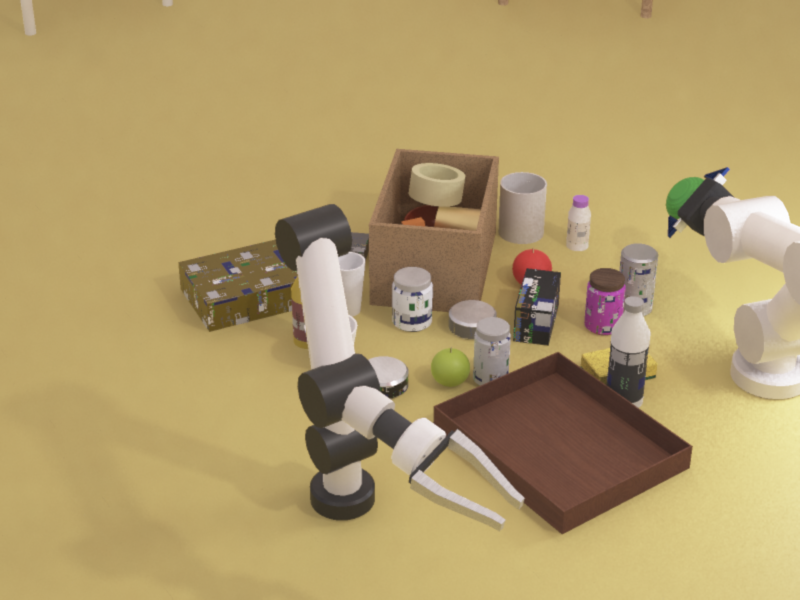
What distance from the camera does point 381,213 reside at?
2.710 m

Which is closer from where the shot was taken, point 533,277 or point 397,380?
point 397,380

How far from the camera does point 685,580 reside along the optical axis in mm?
2126

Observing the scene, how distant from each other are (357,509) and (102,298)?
782 millimetres

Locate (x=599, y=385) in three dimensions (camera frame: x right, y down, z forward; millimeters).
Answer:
(330, 141, 2459)

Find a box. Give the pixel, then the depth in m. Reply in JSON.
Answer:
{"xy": [537, 307], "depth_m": 2.591}

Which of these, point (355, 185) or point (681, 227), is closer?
point (681, 227)

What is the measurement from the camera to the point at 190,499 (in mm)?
2271

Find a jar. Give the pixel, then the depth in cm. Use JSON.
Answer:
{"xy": [412, 299], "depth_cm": 261.2}

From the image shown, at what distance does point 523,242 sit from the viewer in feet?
9.565

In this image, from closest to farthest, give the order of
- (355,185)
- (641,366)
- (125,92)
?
1. (641,366)
2. (355,185)
3. (125,92)

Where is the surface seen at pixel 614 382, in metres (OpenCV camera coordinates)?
(0.352, 0.135, 2.443)

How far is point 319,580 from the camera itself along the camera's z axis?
2123 millimetres

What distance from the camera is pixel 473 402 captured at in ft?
8.040

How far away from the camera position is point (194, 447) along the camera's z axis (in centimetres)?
237.8

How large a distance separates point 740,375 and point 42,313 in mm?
1243

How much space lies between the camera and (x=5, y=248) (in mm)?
2897

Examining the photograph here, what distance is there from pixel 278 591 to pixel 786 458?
0.840 metres

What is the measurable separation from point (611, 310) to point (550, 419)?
0.919ft
